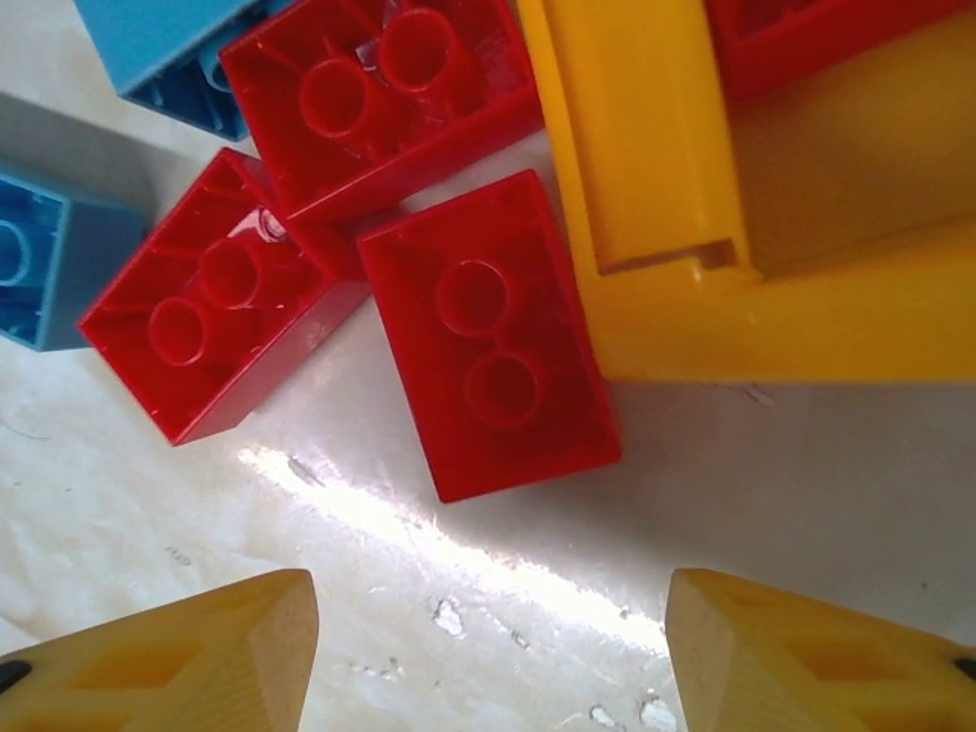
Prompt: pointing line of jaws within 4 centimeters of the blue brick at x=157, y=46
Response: no

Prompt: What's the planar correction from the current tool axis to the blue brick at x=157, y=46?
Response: left 5 centimeters, then up 8 centimeters

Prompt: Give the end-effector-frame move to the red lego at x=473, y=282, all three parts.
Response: left 0 centimeters, then up 4 centimeters, then forward 3 centimeters

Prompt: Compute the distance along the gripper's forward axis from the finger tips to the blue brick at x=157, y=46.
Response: 4 centimeters

